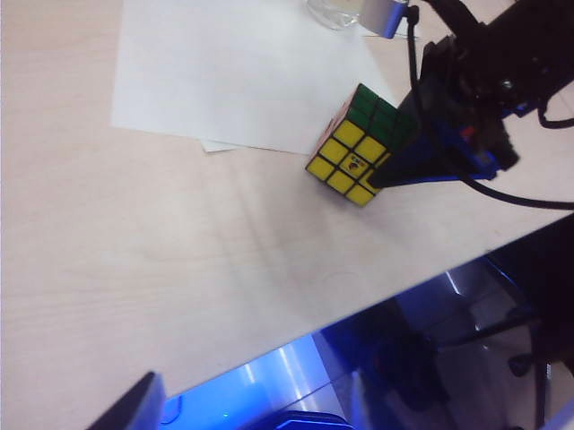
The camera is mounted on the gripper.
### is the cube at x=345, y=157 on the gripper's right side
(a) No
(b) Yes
b

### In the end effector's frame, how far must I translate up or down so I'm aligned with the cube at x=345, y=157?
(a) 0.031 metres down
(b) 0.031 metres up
a

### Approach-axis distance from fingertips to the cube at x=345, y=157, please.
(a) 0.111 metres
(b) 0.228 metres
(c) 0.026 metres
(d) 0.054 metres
b

